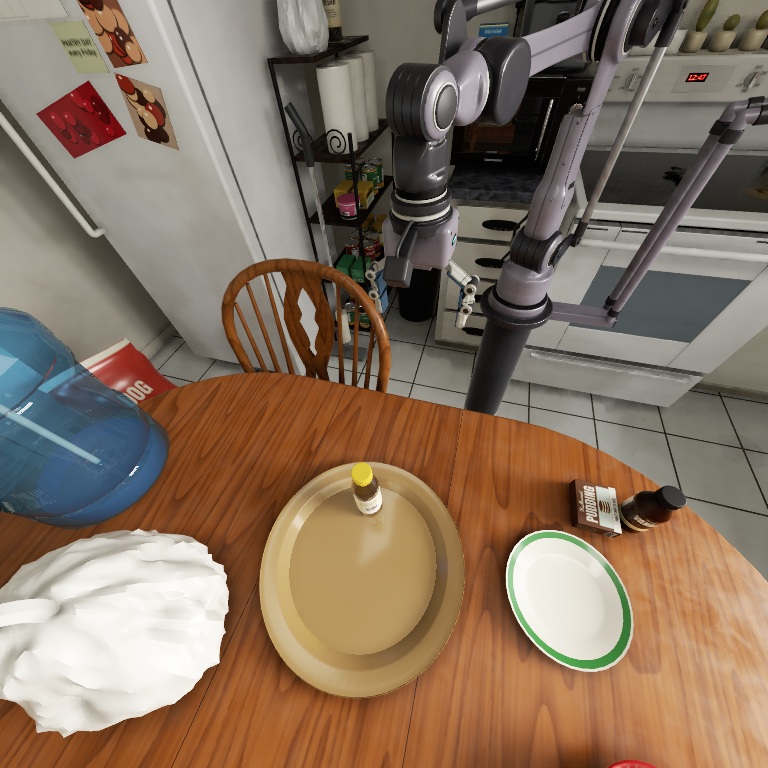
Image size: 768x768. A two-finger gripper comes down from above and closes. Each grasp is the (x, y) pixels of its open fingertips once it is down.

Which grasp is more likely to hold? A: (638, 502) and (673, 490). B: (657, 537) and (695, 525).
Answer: A

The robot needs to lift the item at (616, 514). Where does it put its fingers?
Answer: [[659, 480], [671, 528]]

